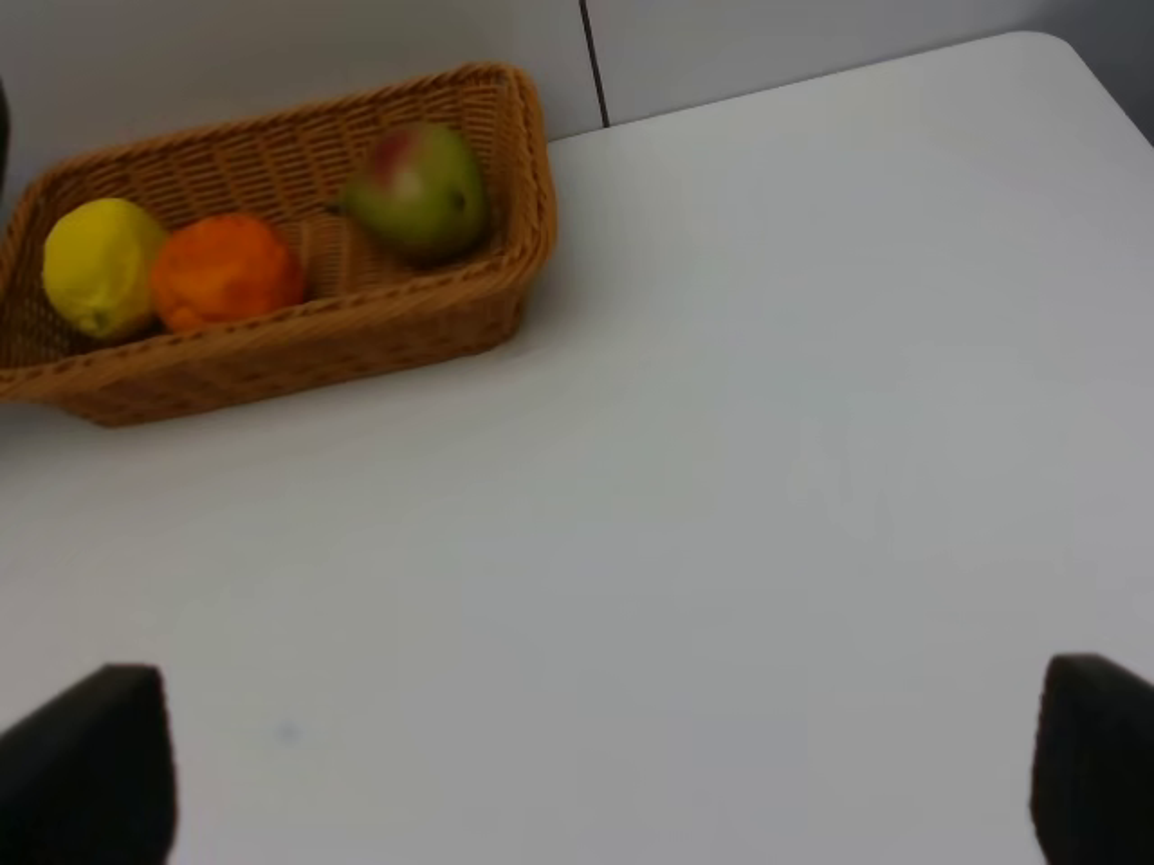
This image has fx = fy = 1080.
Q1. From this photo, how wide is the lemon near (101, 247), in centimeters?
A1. Approx. 5.4cm.

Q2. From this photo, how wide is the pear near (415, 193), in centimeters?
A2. Approx. 7.0cm.

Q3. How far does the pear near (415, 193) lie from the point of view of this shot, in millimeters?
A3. Approx. 547mm.

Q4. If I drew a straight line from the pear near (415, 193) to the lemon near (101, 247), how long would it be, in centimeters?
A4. Approx. 16.4cm.

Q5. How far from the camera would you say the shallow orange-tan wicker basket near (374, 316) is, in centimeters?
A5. Approx. 49.4cm.

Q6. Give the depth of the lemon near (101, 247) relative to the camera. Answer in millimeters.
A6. Approx. 559mm.

